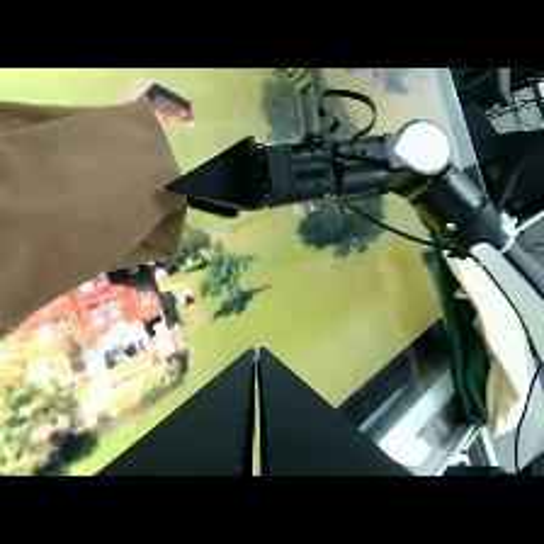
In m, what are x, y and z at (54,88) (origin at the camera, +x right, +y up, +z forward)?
(-0.172, 0.167, 0.503)

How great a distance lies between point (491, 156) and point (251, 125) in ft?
4.34

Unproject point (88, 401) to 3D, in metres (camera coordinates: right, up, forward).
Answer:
(-0.133, -0.097, 0.469)

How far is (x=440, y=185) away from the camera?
54.3cm

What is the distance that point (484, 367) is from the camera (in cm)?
94.6

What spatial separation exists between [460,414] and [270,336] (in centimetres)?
46.4

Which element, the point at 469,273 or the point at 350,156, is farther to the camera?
the point at 469,273

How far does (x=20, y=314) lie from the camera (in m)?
0.42

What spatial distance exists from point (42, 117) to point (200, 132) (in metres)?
0.18

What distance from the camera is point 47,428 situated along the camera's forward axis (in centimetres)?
44.0

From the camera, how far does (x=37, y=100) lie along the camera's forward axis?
0.49 m

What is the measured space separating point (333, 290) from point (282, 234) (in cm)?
11.1

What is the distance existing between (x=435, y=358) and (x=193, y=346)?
502mm

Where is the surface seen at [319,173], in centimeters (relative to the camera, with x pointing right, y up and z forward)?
(5.6, 9.3, 50.1)

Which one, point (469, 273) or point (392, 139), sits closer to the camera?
point (392, 139)

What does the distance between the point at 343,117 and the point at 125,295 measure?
1.554 feet

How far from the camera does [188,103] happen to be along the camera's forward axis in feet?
2.02

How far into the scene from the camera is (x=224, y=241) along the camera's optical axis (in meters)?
0.61

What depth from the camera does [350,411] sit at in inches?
28.94

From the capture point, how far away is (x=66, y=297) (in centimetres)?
47.1

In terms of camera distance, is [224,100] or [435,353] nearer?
[224,100]
